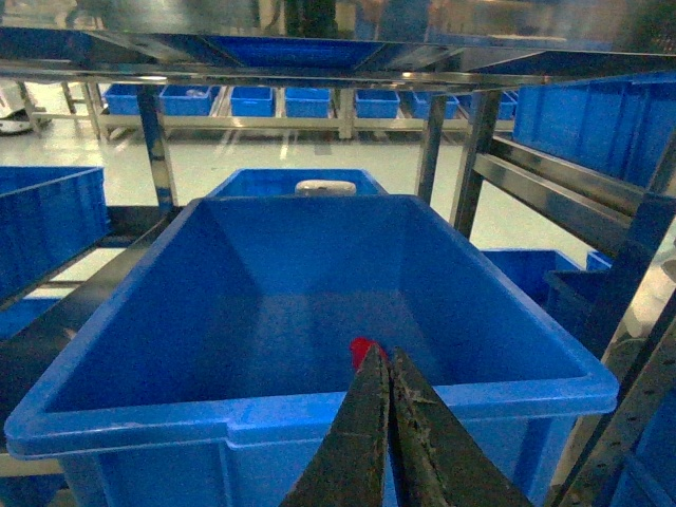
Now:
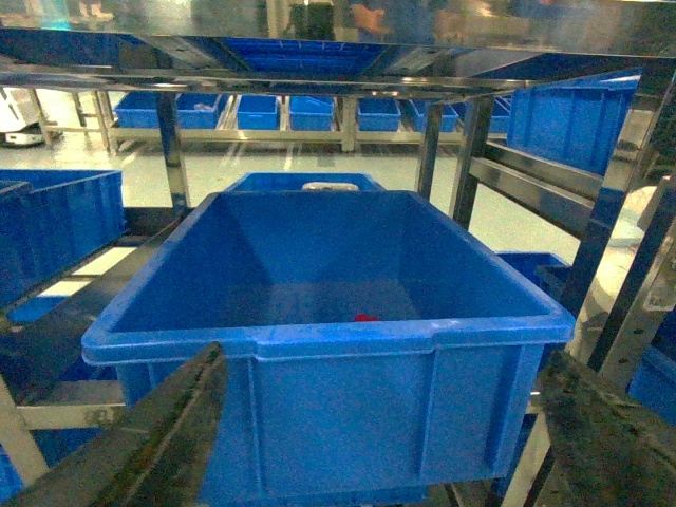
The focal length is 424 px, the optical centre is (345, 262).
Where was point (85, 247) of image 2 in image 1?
[63, 252]
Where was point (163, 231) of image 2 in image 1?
[149, 232]
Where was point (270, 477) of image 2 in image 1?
out of view
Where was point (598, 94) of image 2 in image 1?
[617, 88]
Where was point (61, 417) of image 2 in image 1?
[18, 467]
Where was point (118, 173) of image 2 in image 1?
[100, 170]
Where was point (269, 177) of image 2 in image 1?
[262, 174]
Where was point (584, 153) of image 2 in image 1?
[601, 150]
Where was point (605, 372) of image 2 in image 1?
[628, 403]
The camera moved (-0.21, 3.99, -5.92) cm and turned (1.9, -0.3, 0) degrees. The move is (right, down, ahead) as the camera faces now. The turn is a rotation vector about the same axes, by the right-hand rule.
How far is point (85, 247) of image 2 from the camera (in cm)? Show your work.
In image 1: (63, 252)
Lens distortion: small
Without the rotation = (63, 252) rotated by (-1.9, 0.3, 0) degrees = (66, 266)
Parallax in x = 66 - 85 = -19 px
Pixels from centre = 66 - 345 = -279 px
Depth = (focal length * move right - pixels from centre * move ahead) / parallax = (424 * (-0.21) - (-279) * (-5.92)) / (-19) = (-89.04 - 1651.68) / (-19) = -1740.72 / (-19) = 91.6 cm
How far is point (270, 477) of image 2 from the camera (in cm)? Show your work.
In image 1: out of view, so can't triangulate
Estimated depth ~ 33.4 cm
